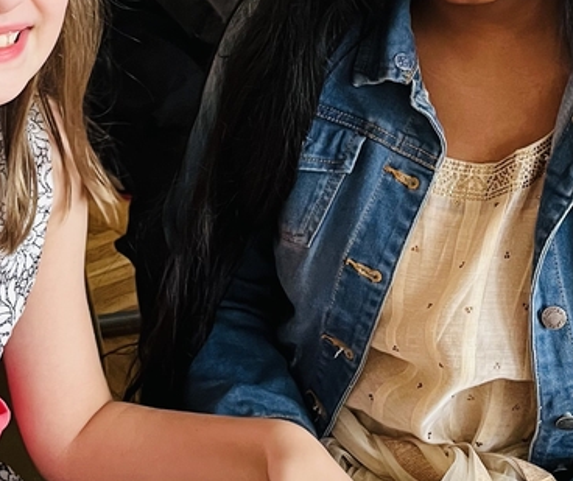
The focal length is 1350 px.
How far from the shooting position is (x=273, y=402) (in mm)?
1064

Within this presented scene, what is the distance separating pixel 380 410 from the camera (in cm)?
109

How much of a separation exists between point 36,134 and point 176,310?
197mm

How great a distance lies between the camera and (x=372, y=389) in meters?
1.09

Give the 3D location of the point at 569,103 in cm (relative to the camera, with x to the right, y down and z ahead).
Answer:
(21, -10, 102)

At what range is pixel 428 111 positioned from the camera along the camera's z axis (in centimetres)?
105

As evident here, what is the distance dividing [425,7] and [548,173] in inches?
7.3

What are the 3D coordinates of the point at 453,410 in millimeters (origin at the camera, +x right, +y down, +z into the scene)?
(129, 131, 1073)

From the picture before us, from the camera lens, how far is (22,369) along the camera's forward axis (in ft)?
3.50

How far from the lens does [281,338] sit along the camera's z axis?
115 centimetres

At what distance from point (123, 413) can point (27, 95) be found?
0.85ft

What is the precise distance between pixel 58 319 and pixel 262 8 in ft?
1.00

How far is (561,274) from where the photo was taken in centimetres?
103

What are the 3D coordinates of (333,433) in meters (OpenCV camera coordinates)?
(0.04, 0.16, 1.11)

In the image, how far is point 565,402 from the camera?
3.41 ft

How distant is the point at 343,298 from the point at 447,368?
0.10 metres

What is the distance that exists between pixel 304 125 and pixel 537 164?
18 centimetres

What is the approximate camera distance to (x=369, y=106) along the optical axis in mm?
1073
